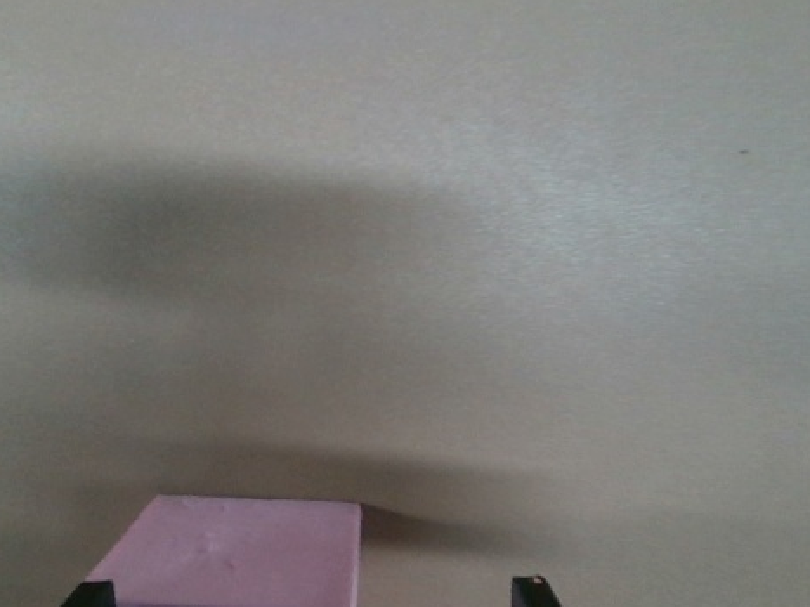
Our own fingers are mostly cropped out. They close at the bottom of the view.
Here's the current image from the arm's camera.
TCP lateral offset to the purple block at x=235, y=587: Left: 0.7 inches.
estimated depth of the purple block at x=235, y=587: 6.2 inches.
